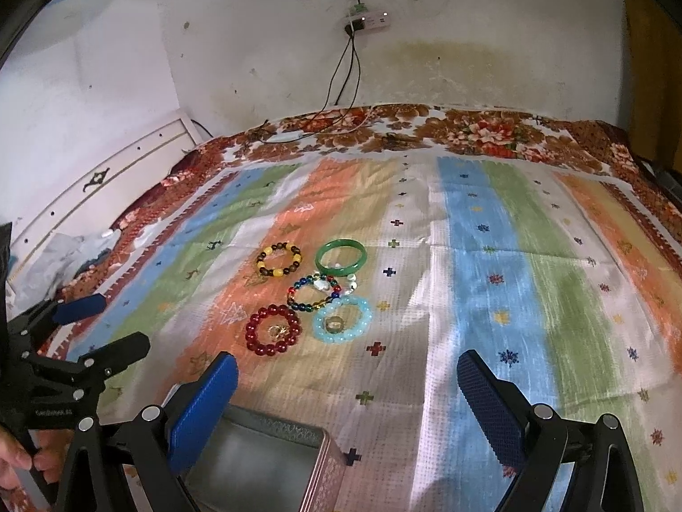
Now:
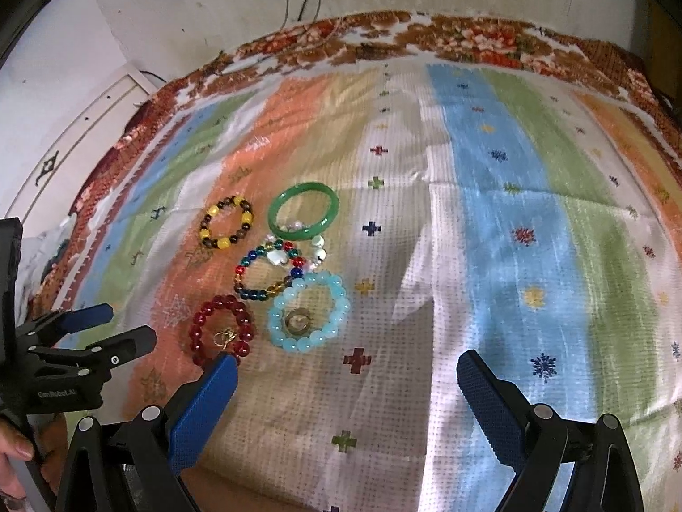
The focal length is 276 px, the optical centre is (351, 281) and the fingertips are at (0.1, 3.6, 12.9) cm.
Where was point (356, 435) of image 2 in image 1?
[373, 393]
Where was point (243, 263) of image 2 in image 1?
[294, 286]
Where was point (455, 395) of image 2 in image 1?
[443, 370]
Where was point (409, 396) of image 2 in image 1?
[411, 368]
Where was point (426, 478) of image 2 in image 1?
[424, 422]
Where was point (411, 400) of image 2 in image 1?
[413, 370]
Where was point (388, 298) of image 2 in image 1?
[399, 312]
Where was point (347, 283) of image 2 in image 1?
[371, 303]
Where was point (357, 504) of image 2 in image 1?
[371, 444]
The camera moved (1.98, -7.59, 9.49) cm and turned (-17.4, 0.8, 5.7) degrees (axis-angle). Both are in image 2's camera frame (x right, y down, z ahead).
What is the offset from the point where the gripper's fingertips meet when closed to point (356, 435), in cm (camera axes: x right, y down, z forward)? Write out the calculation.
In image 1: (373, 393)
Lens distortion: large, but it mostly cancels out here
Corrected for the turn = (373, 393) rotated by (17.4, -0.8, -5.7) degrees = (374, 301)
Disparity in y = 301 − 435 = -134 px
Pixels from centre = 301 − 281 = 20 px
Depth = (focal length × move down − pixels from centre × move ahead) ÷ disparity = (276 × (-7.59) − 20 × 9.49) ÷ (-134) = (-2094.84 − 189.8) ÷ (-134) = -2284.64 ÷ (-134) = 17.0 cm
Right of the camera ≈ 0.3 cm
Down from the camera ≈ 10.7 cm
From the fingertips = (right, down, depth) − fingertips = (0.3, 10.7, 17.0) − (0.1, 3.6, 12.9) = (0.2, 7.1, 4.1) cm
If I closed now, would that point be between the fingertips? no
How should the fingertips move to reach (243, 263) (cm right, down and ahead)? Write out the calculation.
In image 1: (294, 286)
Lens distortion: small
Corrected for the turn = (294, 286) rotated by (17.4, -0.8, -5.7) degrees = (284, 206)
Disparity in y = 206 − 263 = -57 px
Pixels from centre = 206 − 281 = -75 px
Depth = (focal length × move down − pixels from centre × move ahead) ÷ disparity = (276 × (-7.59) − (-75) × 9.49) ÷ (-57) = (-2094.84 − (-711.75)) ÷ (-57) = -1383.09 ÷ (-57) = 24.3 cm
Right of the camera ≈ -10.1 cm
Down from the camera ≈ -1.7 cm
From the fingertips = (right, down, depth) − fingertips = (-10.1, -1.7, 24.3) − (0.1, 3.6, 12.9) = (-10.2, -5.3, 11.4) cm
If I closed now, would that point be between the fingertips? no
